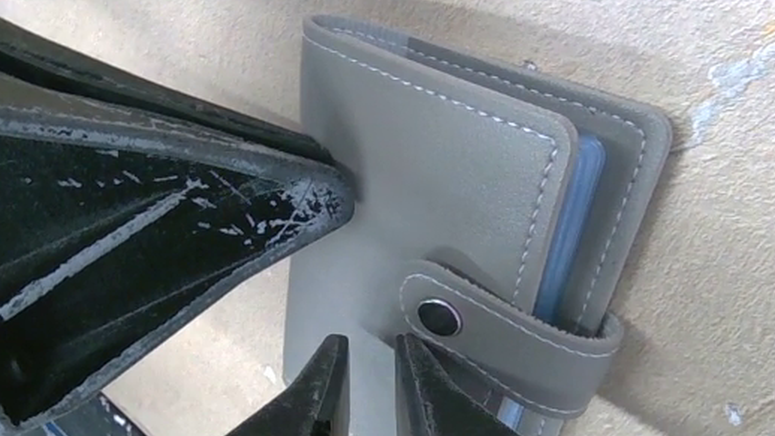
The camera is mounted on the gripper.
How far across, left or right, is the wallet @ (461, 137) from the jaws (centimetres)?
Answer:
1.7cm to the right
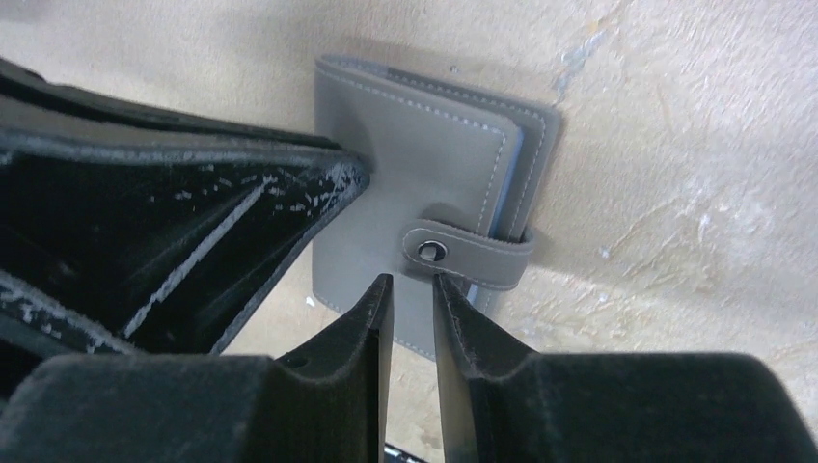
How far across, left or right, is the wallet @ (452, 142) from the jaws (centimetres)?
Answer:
1.2cm to the right
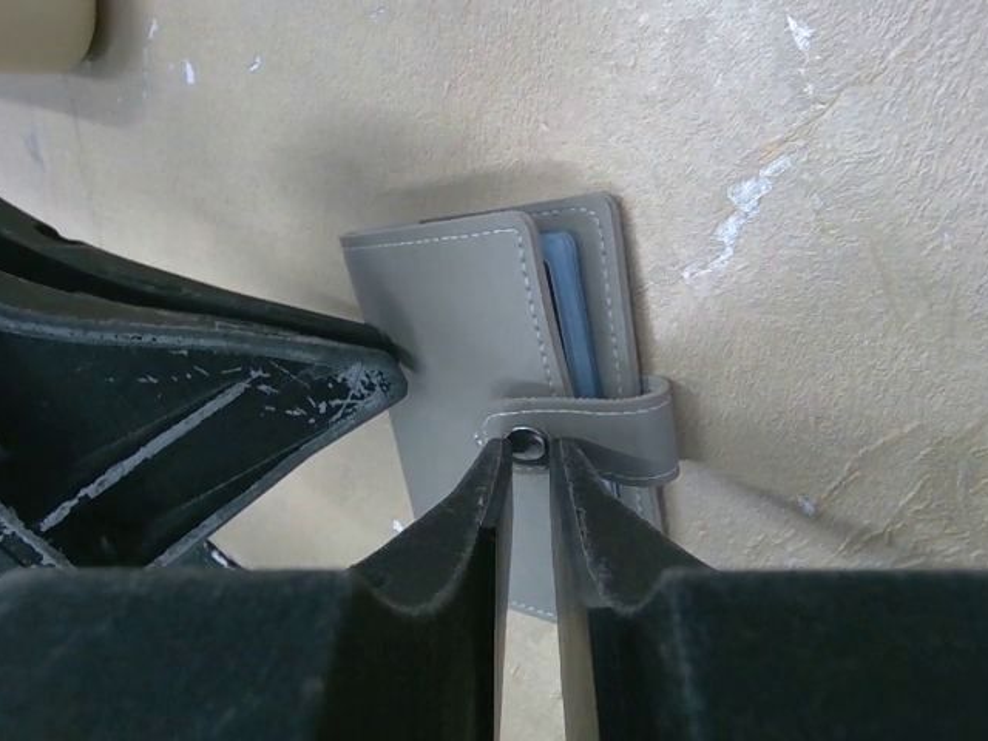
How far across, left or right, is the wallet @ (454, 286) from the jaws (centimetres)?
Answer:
1.7cm to the left
